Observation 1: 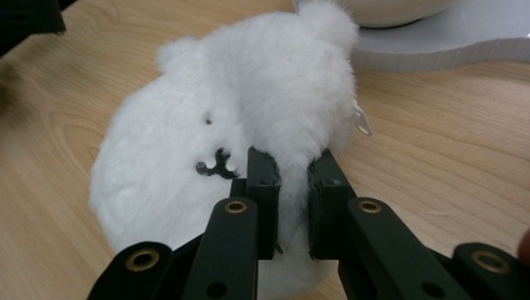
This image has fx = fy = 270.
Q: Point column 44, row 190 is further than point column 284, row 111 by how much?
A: The gap is 9.6 cm.
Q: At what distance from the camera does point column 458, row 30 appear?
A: That's 16.4 cm.
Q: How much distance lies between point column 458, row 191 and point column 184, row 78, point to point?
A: Roughly 15.1 cm in a straight line.
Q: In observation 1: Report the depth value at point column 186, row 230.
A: 10.2 cm or so.
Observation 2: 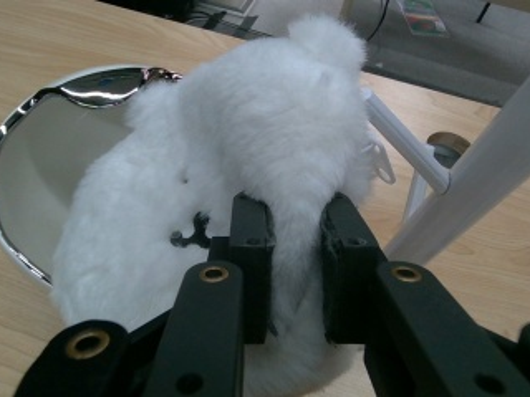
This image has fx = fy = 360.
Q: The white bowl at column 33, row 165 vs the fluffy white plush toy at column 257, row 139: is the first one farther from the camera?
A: yes
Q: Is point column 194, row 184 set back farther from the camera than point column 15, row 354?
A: no
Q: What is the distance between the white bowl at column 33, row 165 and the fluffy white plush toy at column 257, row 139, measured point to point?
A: About 14.8 cm apart.
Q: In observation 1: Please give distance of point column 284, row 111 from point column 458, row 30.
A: It's about 14.6 cm.
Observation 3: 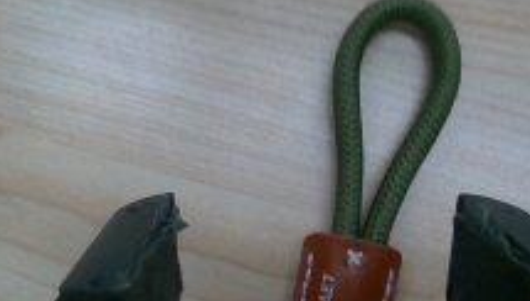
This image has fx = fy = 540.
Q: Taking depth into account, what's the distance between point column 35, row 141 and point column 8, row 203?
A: It comes to 1.8 cm.
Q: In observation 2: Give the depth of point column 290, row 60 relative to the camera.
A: 10.2 cm.
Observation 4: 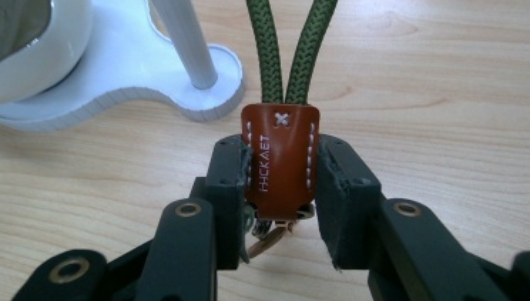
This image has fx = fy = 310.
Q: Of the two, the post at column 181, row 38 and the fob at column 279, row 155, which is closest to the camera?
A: The fob is closest.
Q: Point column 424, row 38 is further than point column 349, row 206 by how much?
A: Around 16.9 cm deeper.
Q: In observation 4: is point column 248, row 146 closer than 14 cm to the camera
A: yes
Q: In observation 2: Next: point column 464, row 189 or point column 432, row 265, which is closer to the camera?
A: Point column 464, row 189 is closer.
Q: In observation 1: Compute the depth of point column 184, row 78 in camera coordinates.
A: Around 14.8 cm.
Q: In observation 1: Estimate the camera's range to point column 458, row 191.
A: Roughly 13.1 cm.
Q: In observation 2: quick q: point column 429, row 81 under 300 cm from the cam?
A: yes
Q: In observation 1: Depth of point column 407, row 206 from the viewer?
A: Roughly 13.2 cm from the viewpoint.
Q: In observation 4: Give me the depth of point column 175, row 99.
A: Roughly 22.2 cm from the viewpoint.
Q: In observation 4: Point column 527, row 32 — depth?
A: It's about 23.6 cm away.
